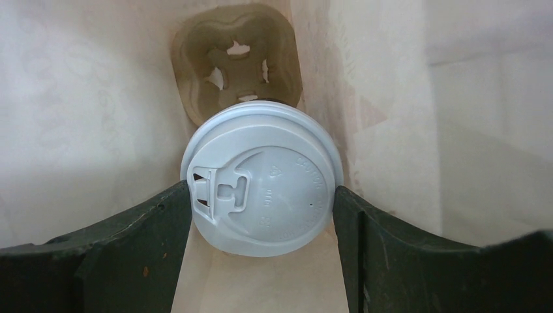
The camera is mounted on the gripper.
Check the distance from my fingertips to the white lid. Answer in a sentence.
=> I estimate 1.7 centimeters.
